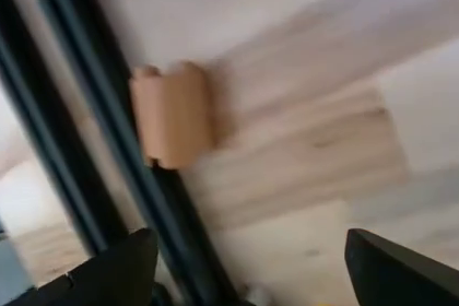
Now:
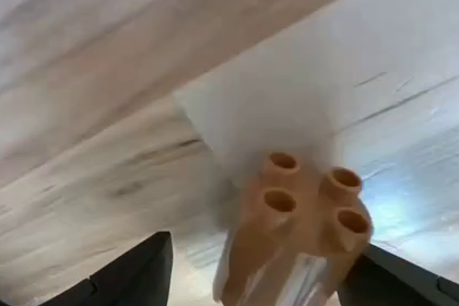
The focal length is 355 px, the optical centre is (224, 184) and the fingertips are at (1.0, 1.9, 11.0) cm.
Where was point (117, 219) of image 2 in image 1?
[312, 166]
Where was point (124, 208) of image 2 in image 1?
[319, 157]
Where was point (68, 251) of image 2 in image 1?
[276, 186]
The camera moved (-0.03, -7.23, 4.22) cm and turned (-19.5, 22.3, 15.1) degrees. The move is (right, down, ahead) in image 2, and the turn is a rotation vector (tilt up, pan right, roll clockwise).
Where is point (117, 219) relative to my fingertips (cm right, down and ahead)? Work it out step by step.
Match in image 1: (312, 166)
Lens distortion: small
Without the rotation = (312, 166) rotated by (19.5, -22.3, -15.1) degrees = (148, 33)
Parallax in y = 33 − 219 = -186 px
Pixels from centre = 33 − 184 = -151 px
Depth = (focal length × move down − pixels from centre × move ahead) ÷ parallax = (355 × (-7.23) − (-151) × 4.22) ÷ (-186) = (-2566.65 − (-637.22)) ÷ (-186) = -1929.43 ÷ (-186) = 10.4 cm
Right of the camera = (x − centre x) × depth ÷ focal length = (117 − 224) × 10.4 ÷ 355 = -3.1 cm
Down from the camera = (y − centre y) × depth ÷ focal length = (219 − 184) × 10.4 ÷ 355 = 1.0 cm
From the fingertips = (right, down, depth) − fingertips = (-3.1, 1.0, 10.4) − (1.0, 1.9, 11.0) = (-4.1, -0.9, -0.6) cm
Between the fingers? maybe
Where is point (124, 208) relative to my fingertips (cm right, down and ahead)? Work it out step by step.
Match in image 1: (319, 157)
Lens distortion: small
Without the rotation = (319, 157) rotated by (19.5, -22.3, -15.1) degrees = (153, 22)
Parallax in y = 22 − 208 = -186 px
Pixels from centre = 22 − 184 = -162 px
Depth = (focal length × move down − pixels from centre × move ahead) ÷ parallax = (355 × (-7.23) − (-162) × 4.22) ÷ (-186) = (-2566.65 − (-683.64)) ÷ (-186) = -1883.01 ÷ (-186) = 10.1 cm
Right of the camera = (x − centre x) × depth ÷ focal length = (124 − 224) × 10.1 ÷ 355 = -2.8 cm
Down from the camera = (y − centre y) × depth ÷ focal length = (208 − 184) × 10.1 ÷ 355 = 0.7 cm
From the fingertips = (right, down, depth) − fingertips = (-2.8, 0.7, 10.1) − (1.0, 1.9, 11.0) = (-3.8, -1.2, -0.9) cm
Between the fingers? maybe
